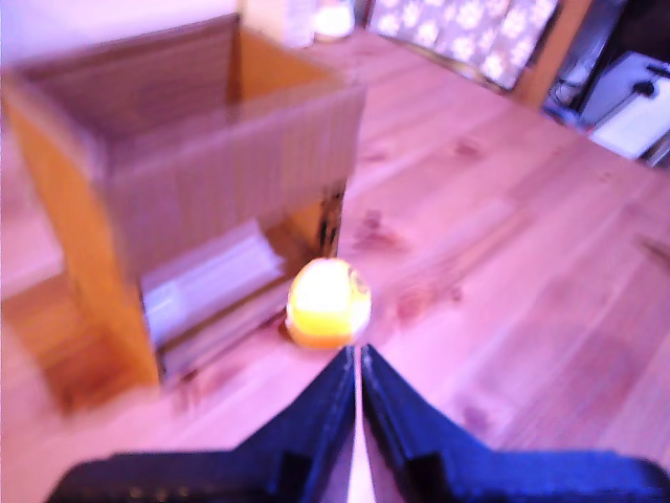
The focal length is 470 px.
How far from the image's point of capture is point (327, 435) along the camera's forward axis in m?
0.082

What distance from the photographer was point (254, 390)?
0.291 m

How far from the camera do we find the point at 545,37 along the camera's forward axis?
0.623 m

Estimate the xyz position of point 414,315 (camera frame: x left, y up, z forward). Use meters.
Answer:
(-0.056, -0.044, 0.346)

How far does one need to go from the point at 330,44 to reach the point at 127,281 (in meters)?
0.530

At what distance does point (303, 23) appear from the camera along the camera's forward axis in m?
0.654

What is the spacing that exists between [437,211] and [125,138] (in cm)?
26.4

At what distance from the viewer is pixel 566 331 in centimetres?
35.2

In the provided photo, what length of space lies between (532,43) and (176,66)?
0.504 meters

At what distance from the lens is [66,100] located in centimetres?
27.8

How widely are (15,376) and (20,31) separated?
42.4cm

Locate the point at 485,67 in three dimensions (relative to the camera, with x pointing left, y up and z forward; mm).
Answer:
(-208, 267, 674)

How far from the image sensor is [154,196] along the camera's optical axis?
0.224m

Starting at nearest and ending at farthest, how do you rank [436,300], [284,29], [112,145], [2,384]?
[2,384]
[112,145]
[436,300]
[284,29]

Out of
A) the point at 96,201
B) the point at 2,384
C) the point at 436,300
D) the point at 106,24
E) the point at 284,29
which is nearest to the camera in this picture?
the point at 96,201

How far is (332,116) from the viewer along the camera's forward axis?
279 mm

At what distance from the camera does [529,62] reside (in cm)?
64.6

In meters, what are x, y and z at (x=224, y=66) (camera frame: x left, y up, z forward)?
(0.080, 0.134, 0.336)

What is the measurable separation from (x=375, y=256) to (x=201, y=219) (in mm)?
167

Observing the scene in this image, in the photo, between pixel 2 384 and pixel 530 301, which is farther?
pixel 530 301

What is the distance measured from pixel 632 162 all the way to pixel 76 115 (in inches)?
21.51

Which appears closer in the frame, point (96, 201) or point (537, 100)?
point (96, 201)

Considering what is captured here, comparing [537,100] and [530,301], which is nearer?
[530,301]
